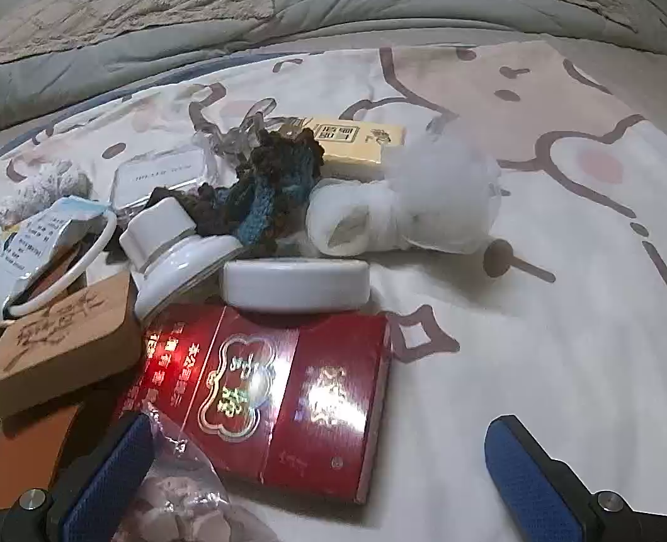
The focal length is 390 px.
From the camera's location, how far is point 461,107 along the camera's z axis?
0.926 feet

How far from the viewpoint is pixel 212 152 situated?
242mm

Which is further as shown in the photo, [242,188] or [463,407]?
[242,188]

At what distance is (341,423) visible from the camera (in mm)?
94

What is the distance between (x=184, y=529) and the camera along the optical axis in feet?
0.266

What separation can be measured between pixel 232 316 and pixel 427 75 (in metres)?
0.304

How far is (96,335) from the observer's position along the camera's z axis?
0.349 feet

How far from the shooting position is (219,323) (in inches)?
4.88

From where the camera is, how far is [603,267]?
15.0cm

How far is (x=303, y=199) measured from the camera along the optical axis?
0.162 metres

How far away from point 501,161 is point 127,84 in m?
0.610

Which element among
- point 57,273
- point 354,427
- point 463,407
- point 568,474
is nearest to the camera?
point 568,474

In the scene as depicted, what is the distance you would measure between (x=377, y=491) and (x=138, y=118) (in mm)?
345

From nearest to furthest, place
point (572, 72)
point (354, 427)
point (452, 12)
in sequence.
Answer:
point (354, 427) → point (572, 72) → point (452, 12)

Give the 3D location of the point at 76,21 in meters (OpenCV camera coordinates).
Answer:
(-0.466, -0.481, 0.495)

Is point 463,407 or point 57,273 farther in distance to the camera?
point 57,273

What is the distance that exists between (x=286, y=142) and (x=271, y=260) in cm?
6.1

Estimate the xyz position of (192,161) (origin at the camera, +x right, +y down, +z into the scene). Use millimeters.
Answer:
(-92, -73, 237)

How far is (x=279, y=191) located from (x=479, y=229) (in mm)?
80

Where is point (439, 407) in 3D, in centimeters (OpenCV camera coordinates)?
(3.4, 4.3, 11.6)

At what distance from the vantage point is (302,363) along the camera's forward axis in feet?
0.358

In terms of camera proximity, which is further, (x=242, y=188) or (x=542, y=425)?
(x=242, y=188)

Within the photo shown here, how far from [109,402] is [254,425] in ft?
0.176
